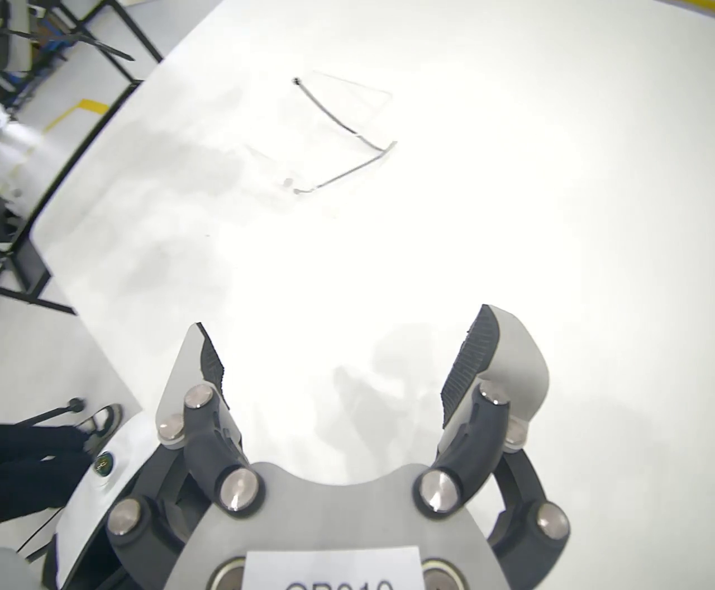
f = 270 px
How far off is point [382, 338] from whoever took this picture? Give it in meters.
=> I'd estimate 0.184 meters.
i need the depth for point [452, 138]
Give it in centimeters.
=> About 21.8 centimeters.
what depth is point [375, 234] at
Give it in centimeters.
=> The depth is 21.1 centimeters.
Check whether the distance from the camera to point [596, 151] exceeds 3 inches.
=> yes
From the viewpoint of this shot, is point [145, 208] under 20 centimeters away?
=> no
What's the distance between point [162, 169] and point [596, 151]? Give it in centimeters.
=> It's about 43.6 centimeters.
